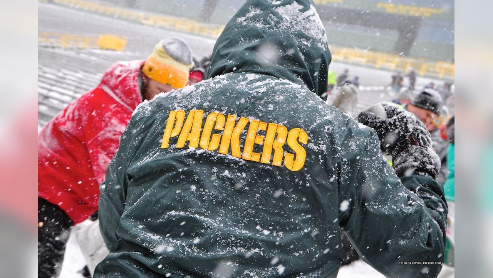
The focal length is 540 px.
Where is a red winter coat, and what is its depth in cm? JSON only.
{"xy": [86, 141], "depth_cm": 198.6}
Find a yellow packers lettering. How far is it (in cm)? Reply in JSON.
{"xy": [232, 140], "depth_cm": 122.5}
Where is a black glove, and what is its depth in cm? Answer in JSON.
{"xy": [404, 141], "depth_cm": 151.9}
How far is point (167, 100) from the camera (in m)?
1.30
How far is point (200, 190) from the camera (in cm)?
120.5
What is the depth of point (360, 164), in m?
1.22
